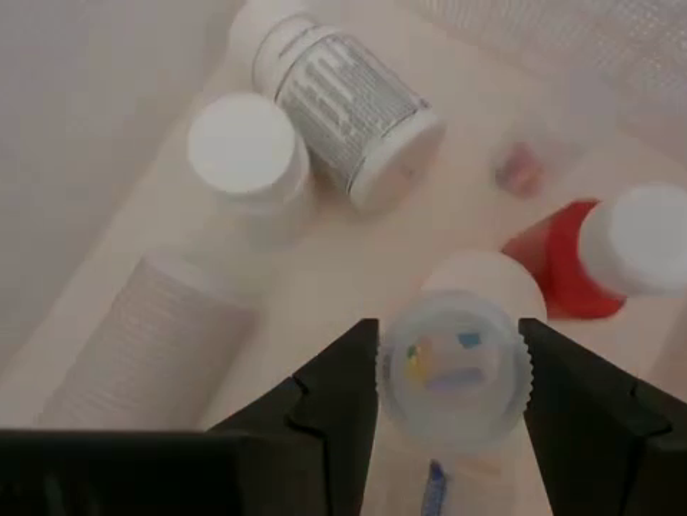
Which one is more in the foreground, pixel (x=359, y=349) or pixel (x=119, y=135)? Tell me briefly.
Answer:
Pixel (x=359, y=349) is the nearer one.
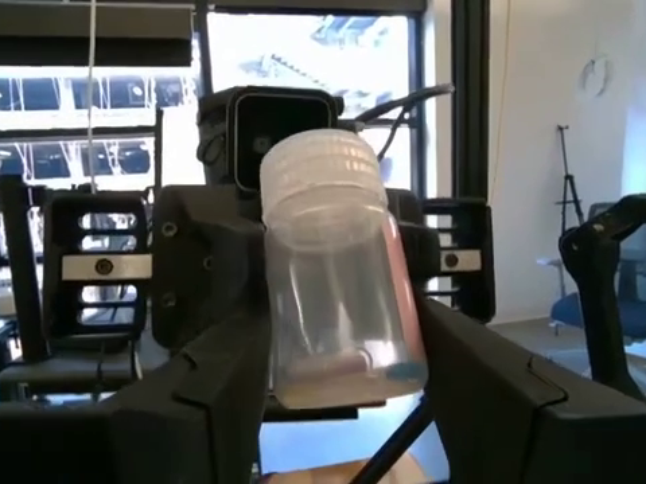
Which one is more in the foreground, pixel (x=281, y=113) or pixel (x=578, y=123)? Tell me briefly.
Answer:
Pixel (x=281, y=113) is the nearer one.
